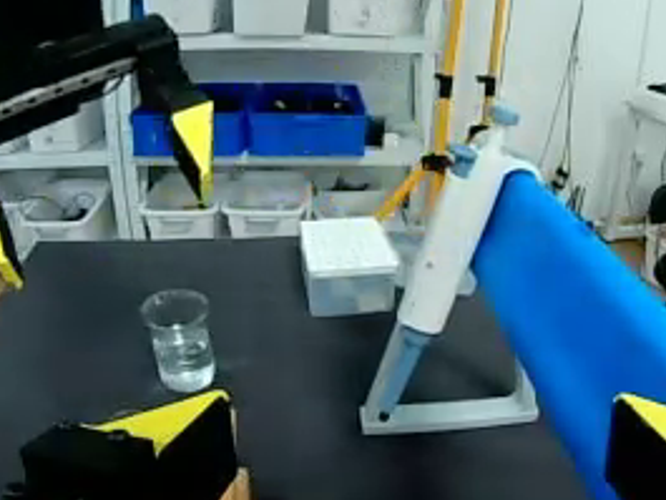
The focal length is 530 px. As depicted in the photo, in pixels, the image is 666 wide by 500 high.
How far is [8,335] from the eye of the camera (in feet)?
1.832

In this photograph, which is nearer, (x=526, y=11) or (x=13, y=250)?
(x=13, y=250)

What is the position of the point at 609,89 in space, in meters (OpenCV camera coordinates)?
(1.415, -0.834, 2.387)

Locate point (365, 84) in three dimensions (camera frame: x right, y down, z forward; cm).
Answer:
(13.5, -74.8, 231.5)

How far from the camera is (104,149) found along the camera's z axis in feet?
6.149

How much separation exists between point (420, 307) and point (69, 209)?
6.932ft

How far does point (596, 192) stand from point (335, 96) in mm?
1552

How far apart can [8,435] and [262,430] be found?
10.17 inches

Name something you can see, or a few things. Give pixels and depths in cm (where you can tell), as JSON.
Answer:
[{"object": "white tip box", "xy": [353, 265], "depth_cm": 60.2}, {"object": "beaker", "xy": [182, 340]}]

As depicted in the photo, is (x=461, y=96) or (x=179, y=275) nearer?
(x=179, y=275)

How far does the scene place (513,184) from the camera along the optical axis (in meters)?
0.284

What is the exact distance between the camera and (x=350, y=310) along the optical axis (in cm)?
62.6

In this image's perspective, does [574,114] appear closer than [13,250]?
No

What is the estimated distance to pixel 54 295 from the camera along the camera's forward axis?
640mm

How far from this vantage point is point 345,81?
2.311 meters

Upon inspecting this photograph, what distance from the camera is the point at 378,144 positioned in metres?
1.968

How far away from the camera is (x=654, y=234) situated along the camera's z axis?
204.2cm

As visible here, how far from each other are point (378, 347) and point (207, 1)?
1.458 meters
